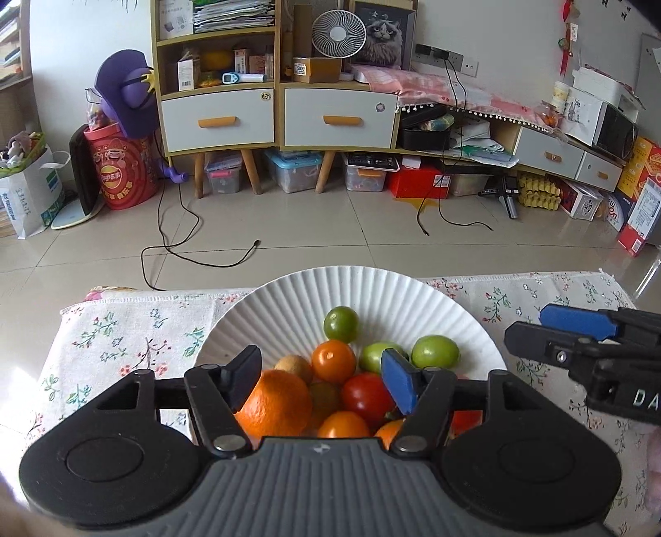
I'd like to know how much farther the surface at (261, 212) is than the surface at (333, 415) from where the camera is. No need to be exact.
~32in.
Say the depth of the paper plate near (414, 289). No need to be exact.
~9in.
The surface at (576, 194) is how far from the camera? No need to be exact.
~44in.
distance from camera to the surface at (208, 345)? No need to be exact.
~7in.
